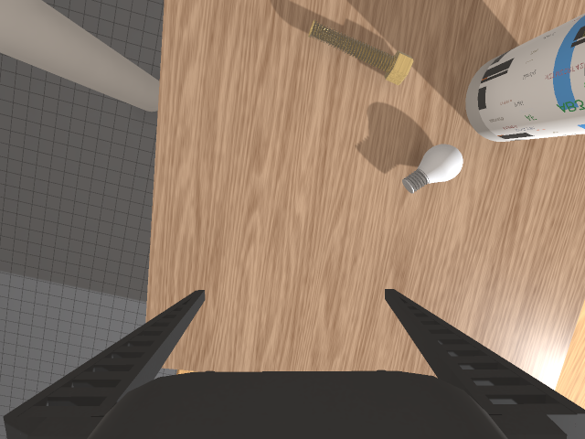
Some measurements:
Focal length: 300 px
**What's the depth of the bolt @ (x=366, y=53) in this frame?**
about 21.4 cm

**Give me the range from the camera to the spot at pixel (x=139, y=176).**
about 87.4 cm

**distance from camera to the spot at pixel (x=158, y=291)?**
about 25.3 cm

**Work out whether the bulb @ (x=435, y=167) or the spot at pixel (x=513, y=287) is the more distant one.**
the spot at pixel (x=513, y=287)

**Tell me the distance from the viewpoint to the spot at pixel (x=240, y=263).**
about 25.2 cm

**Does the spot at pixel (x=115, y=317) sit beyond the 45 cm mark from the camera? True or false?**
true

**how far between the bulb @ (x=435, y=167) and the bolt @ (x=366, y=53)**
about 9.6 cm

